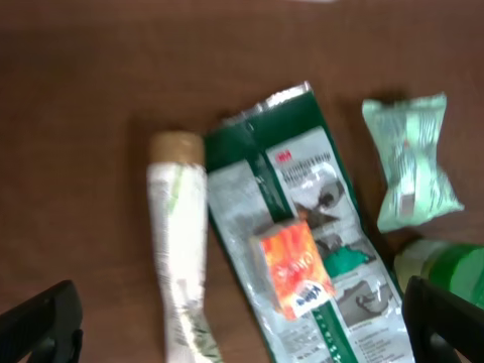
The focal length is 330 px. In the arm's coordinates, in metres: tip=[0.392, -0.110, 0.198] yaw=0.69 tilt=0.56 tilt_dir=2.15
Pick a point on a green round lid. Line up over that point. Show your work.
Green round lid: at (477, 271)
Where the gripper would land: (227, 240)
Offset right in the image ≈ 0.190 m
Offset up in the image ≈ -0.018 m
Image right, in the arm's axes = (cos(yaw), sin(yaw)) = (cos(0.69), sin(0.69)) = (0.771, 0.637)
Image up, in the arm's axes = (-sin(yaw), cos(yaw)) = (-0.637, 0.771)
Move = offset right · image right + offset up · image up = 0.190 · (0.771, 0.637) + (-0.018) · (-0.637, 0.771) = (0.158, 0.107) m
New position = tip + move = (0.392, -0.110) + (0.158, 0.107) = (0.550, -0.003) m
Distance to move = √(0.158² + 0.107²) = 0.191 m
Lined up to begin with (within 0.02 m)? 0.191 ≥ 0.02, so no
